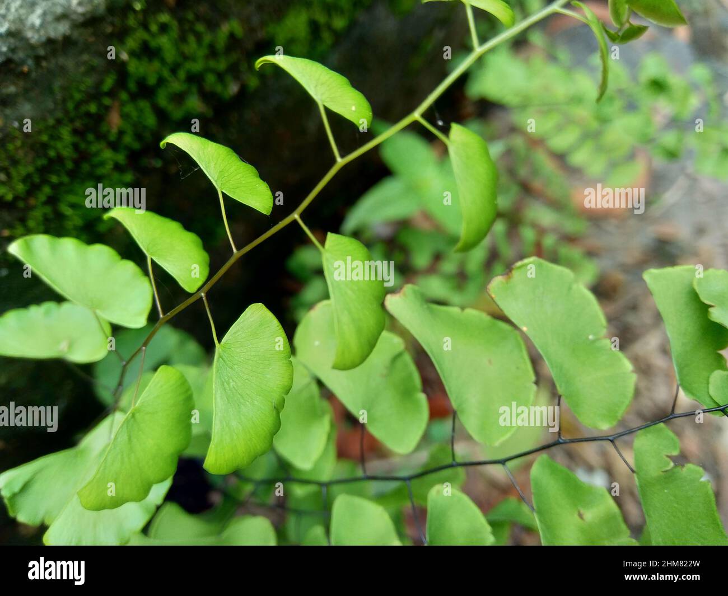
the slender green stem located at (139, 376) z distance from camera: 10.3 centimeters
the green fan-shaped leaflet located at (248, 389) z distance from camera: 8.7 centimeters
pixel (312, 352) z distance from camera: 11.9 centimeters
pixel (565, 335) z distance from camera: 10.6 centimeters
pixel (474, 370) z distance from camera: 11.1 centimeters
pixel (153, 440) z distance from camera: 8.9 centimeters
